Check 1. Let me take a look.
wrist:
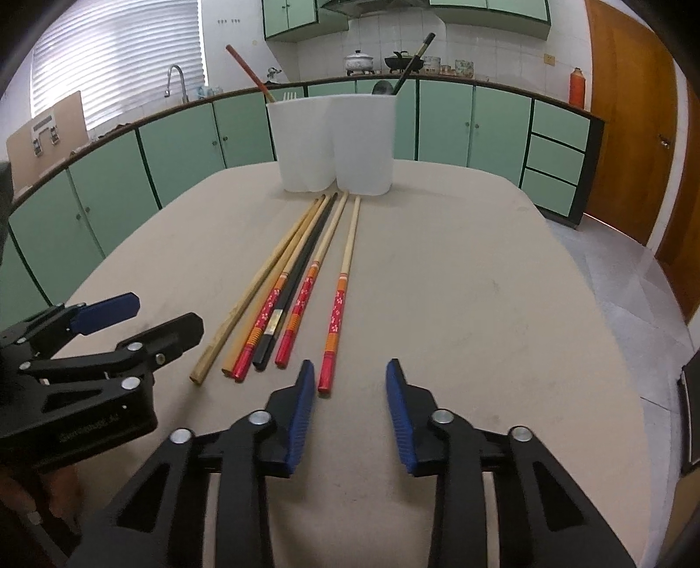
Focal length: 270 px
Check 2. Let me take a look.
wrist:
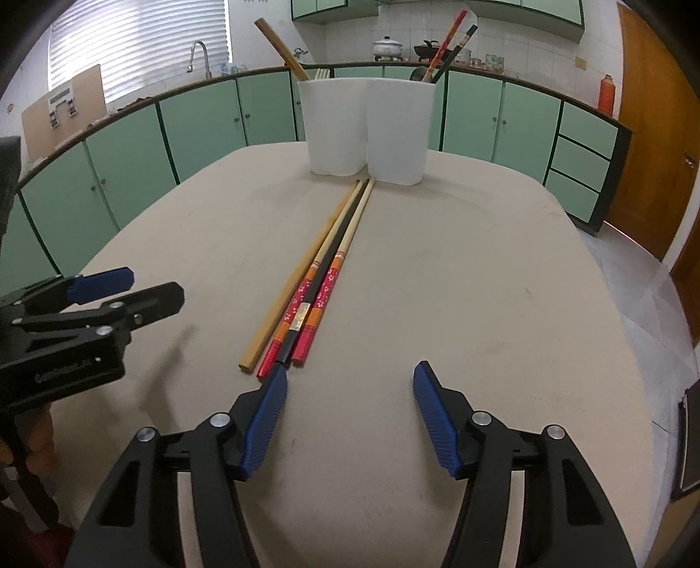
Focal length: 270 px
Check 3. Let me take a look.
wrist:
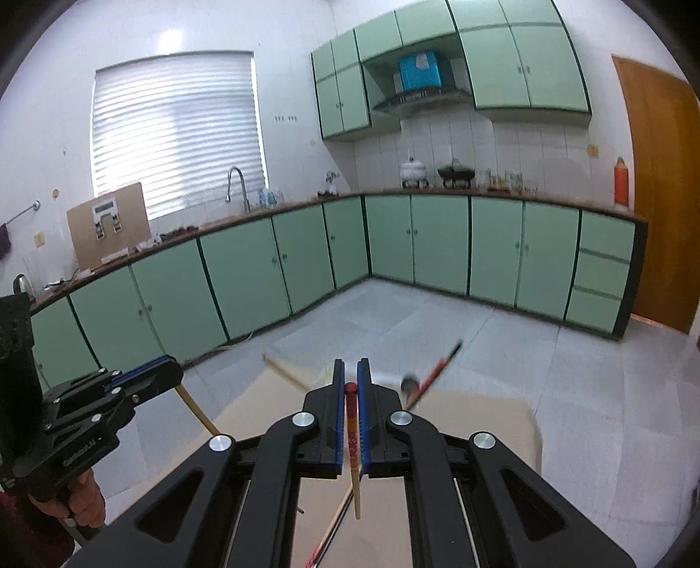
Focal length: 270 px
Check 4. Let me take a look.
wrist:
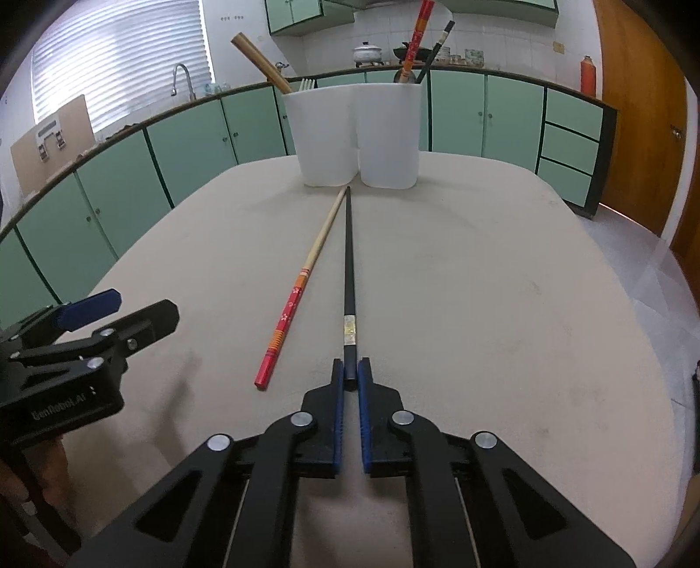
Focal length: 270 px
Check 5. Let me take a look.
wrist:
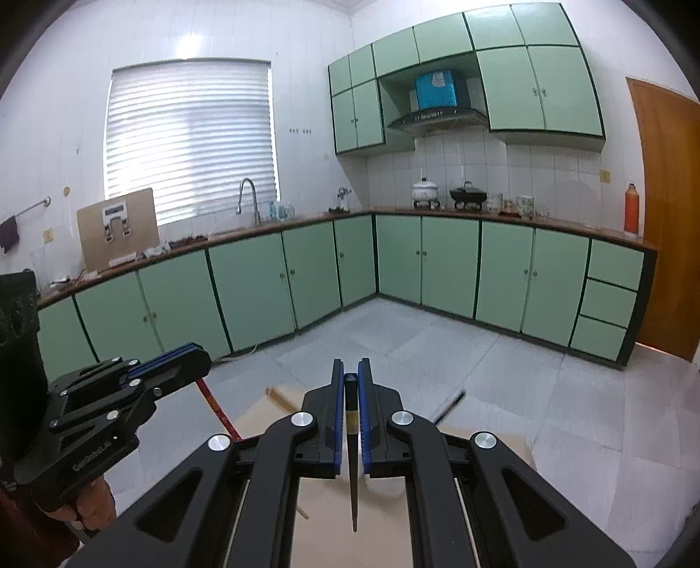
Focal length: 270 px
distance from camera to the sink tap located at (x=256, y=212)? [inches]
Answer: 73
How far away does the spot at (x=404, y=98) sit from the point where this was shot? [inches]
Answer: 76
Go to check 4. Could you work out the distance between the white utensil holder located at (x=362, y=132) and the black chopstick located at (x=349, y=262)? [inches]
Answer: 6
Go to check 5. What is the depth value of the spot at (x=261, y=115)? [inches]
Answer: 70
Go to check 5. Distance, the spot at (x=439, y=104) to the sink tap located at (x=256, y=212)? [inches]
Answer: 65
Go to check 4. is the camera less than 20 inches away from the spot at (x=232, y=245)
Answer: yes
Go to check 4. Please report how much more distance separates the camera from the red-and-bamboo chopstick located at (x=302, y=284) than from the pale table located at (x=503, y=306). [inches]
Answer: 1
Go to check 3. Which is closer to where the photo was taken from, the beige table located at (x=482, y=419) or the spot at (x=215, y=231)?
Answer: beige table located at (x=482, y=419)
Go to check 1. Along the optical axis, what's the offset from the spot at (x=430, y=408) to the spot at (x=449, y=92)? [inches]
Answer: 44
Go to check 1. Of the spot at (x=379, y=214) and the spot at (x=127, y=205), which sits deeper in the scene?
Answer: spot at (x=127, y=205)
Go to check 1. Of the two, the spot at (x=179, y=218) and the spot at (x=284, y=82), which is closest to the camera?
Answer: spot at (x=179, y=218)
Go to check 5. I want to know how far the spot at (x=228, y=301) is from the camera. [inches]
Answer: 59
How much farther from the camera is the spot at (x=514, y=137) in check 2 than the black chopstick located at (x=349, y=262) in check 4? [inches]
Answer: 38
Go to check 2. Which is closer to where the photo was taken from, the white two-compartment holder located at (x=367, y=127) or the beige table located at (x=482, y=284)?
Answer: beige table
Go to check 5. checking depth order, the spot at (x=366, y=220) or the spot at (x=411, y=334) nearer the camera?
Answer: spot at (x=411, y=334)
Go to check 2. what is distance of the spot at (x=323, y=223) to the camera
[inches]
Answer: 9
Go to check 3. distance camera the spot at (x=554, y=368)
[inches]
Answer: 41
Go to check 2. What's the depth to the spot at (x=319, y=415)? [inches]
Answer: 4
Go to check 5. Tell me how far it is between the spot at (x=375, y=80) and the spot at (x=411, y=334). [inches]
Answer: 82
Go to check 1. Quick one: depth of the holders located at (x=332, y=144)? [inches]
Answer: 11
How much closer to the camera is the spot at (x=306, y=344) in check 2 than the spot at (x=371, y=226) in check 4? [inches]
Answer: 4
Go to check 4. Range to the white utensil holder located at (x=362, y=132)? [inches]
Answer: 9
